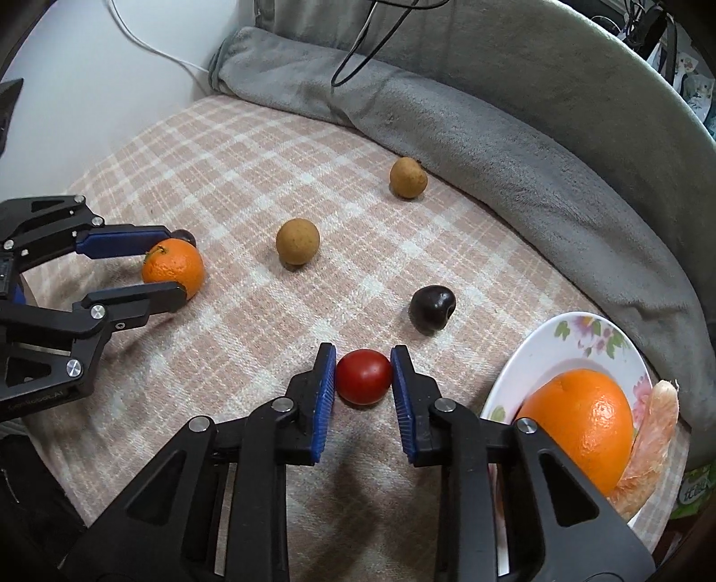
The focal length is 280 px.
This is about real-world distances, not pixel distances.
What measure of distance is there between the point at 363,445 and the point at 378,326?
0.204 ft

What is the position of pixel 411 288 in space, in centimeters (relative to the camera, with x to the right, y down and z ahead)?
(3.0, 0.4, 15.9)

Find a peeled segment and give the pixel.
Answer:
(658,425)

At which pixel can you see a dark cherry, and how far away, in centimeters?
(432, 308), 13.5 centimeters

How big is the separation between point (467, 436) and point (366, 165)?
0.678ft

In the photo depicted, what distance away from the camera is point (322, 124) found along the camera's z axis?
0.809 feet

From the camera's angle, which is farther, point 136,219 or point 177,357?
point 136,219

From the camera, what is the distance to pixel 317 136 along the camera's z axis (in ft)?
0.76

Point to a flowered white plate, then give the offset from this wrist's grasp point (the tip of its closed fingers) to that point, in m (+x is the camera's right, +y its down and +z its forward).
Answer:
(577,331), offset (0.126, -0.008, -0.007)

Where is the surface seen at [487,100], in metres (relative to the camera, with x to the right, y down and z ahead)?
(0.114, -0.162, 0.187)

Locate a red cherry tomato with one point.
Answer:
(364, 376)

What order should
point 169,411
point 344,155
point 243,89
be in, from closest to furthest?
1. point 169,411
2. point 344,155
3. point 243,89

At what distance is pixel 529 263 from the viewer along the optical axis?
18.2 centimetres

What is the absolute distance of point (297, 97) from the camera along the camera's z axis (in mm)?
242

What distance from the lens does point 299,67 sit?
0.24m

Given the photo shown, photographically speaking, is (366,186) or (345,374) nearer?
(345,374)

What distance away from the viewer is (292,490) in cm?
9.4

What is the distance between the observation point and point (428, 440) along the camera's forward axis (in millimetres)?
67

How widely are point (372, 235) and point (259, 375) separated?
10.9 cm

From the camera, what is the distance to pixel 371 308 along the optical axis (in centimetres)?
14.9
